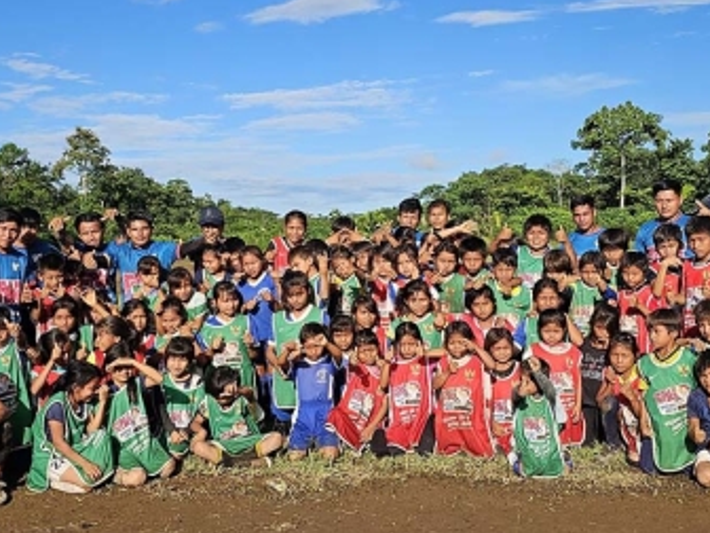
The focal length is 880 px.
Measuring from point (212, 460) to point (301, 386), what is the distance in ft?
2.82

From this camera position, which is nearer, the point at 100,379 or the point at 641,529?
the point at 641,529

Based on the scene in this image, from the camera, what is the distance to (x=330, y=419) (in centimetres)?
644

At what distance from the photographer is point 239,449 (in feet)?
20.8

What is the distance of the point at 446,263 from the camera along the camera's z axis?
24.1 feet

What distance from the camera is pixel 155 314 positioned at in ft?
22.3

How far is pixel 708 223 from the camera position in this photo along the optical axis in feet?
20.9

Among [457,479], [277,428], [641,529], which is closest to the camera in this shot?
[641,529]

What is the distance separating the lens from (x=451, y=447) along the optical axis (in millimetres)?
6372

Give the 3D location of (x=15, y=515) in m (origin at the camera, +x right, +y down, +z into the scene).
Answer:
(-2.05, 1.50, 5.36)

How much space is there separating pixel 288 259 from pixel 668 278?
3.27 metres

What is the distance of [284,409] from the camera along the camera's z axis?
6832mm

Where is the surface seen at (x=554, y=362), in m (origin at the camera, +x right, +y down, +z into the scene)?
(1.43, 0.69, 6.29)

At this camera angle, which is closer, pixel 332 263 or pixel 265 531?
pixel 265 531

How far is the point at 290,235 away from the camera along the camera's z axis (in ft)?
27.4

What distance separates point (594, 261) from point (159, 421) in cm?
347

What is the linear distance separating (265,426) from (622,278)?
9.95 feet

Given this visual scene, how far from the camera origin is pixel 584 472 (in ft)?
19.2

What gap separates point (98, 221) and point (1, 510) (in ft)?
9.35

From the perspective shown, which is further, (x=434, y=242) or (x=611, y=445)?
(x=434, y=242)

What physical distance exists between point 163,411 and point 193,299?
116 cm

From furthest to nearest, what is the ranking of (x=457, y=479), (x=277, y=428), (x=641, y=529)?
(x=277, y=428), (x=457, y=479), (x=641, y=529)

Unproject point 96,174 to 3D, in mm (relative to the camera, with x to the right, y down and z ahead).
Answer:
(-12511, -4444, 42723)
